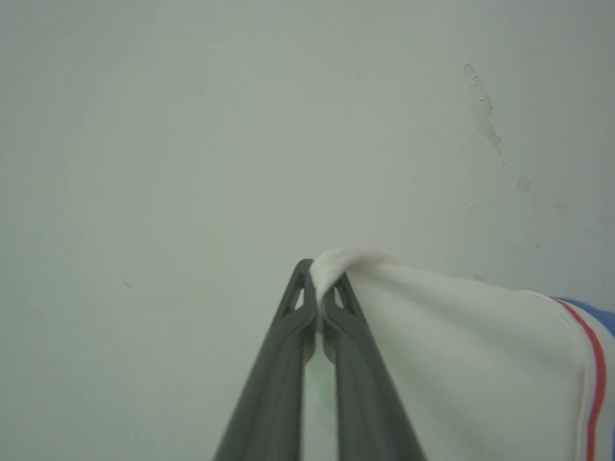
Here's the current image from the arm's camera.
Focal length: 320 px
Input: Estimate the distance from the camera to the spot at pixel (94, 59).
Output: 306 mm.
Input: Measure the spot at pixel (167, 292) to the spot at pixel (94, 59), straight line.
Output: 237 mm.
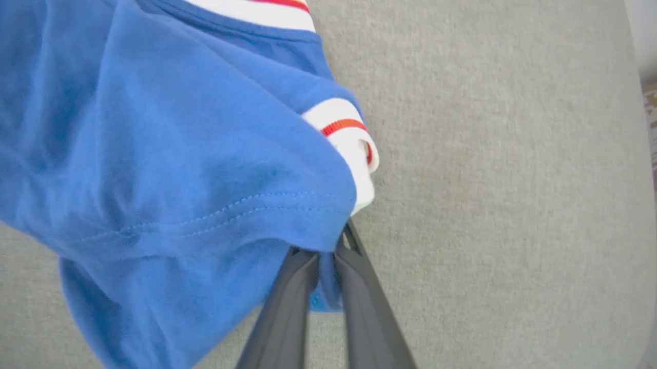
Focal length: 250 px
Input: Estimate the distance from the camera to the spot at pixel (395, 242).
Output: 157 mm.
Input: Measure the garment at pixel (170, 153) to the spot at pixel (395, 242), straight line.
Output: 129 mm.
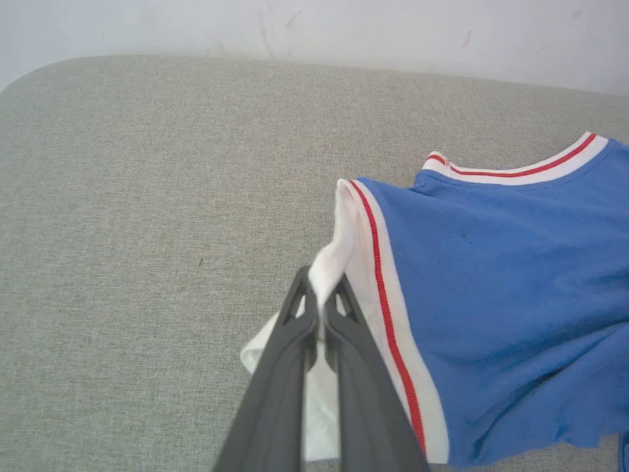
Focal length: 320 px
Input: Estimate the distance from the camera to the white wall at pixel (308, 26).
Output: 406 mm.
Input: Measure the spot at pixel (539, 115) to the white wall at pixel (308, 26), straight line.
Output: 295 mm.
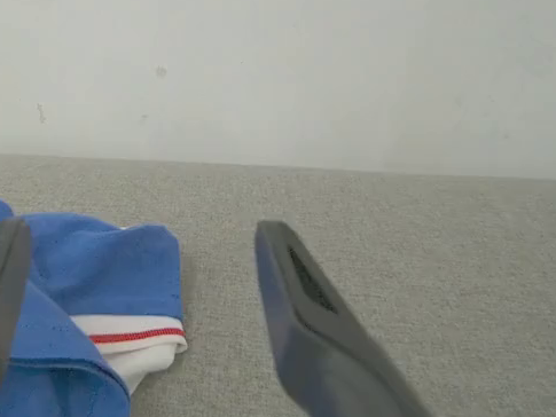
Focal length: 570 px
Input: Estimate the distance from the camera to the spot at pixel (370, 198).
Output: 424 mm.
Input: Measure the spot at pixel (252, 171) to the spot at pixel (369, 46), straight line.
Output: 162 mm.
